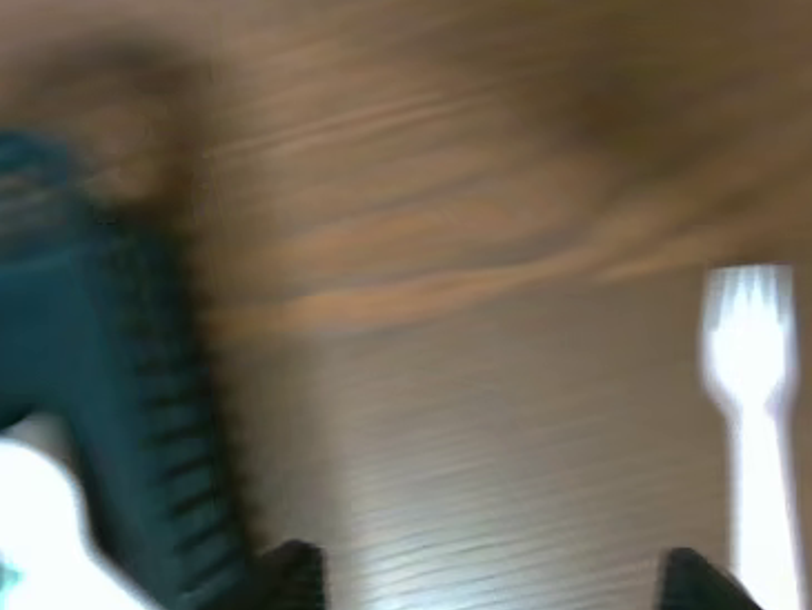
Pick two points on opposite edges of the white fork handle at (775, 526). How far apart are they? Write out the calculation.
Actual span ≈ 2.4 cm
Edges: (735, 531), (797, 524)
Apparent span = √((797 - 735)² + (531 - 524)²) = 62 px
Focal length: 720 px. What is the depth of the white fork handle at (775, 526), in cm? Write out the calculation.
Depth = focal length · actual span / apparent span = 720 · 2.4 / 62 = 27.9 cm
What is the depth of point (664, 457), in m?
0.28
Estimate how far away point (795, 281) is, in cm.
28.0
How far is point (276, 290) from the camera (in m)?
0.29
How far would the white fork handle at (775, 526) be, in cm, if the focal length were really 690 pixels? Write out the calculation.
Depth = focal length · actual span / apparent span = 690 · 2.4 / 62 = 26.7 cm
